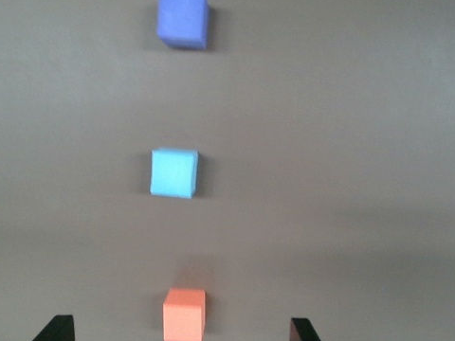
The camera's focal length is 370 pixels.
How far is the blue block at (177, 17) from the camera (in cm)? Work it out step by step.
Actual size: about 6.7 cm
Edge pixels: (157, 17), (207, 19)
Size in the image = sqrt((207 - 157)^2 + (19 - 17)^2) = 50 px
Distance from the camera = focal length * actual size / size in the image = 370 * 6.7 / 50 = 49.6 cm
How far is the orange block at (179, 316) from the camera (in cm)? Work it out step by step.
Actual size: about 6.6 cm
Edge pixels: (163, 316), (205, 316)
Size in the image = 205 - 163 = 42 px
Distance from the camera = focal length * actual size / size in the image = 370 * 6.6 / 42 = 58.1 cm
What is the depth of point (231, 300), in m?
0.626
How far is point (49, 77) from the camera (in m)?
0.568
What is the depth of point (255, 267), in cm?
61.0
